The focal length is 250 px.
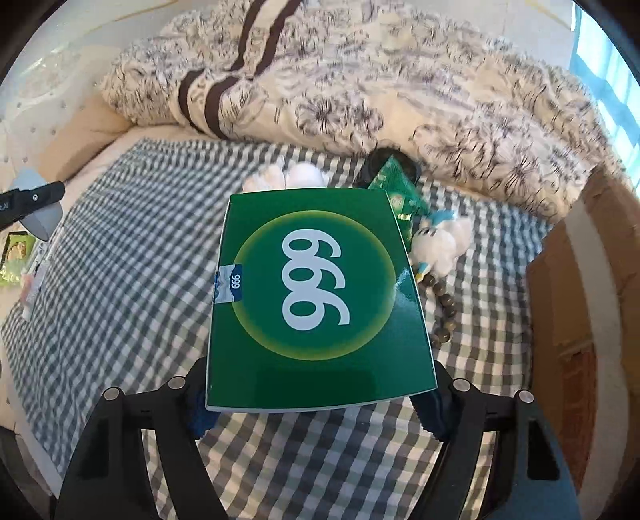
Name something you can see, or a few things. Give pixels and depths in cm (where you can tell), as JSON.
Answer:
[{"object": "checked cloth", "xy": [140, 248], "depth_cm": 24.2}, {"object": "green box", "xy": [320, 291], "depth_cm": 8.2}, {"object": "plush toy", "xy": [440, 244], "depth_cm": 19.0}, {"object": "green sachet", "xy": [400, 192], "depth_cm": 19.7}, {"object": "cardboard box", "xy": [579, 280]}, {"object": "tape", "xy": [40, 218]}]

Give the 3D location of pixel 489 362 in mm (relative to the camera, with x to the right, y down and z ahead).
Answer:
(143, 79, 161)

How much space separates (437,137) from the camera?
253 millimetres

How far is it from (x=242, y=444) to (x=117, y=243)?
29.0 cm

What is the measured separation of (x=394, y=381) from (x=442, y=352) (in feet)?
0.435

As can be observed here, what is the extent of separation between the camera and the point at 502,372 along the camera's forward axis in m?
0.153

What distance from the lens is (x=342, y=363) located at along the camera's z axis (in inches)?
2.78

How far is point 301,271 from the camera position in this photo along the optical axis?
0.282ft

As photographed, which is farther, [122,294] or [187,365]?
[122,294]

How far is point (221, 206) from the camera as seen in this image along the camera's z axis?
0.275m

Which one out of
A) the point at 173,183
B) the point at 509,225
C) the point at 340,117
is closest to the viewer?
the point at 509,225

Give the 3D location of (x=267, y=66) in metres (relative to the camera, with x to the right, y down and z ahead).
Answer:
(-0.119, -0.457, 0.410)

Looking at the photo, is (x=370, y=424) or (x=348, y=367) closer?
(x=348, y=367)

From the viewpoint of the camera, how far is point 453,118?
0.243 meters

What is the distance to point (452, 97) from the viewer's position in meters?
0.263

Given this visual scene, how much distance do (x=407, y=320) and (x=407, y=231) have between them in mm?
144

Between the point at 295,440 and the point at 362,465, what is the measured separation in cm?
5.0

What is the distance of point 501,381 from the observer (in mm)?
149
